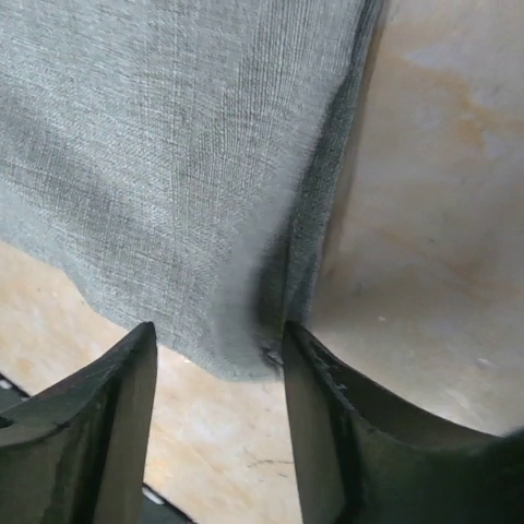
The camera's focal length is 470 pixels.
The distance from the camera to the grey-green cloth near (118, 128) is 15.0 centimeters.
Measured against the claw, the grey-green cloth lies left.
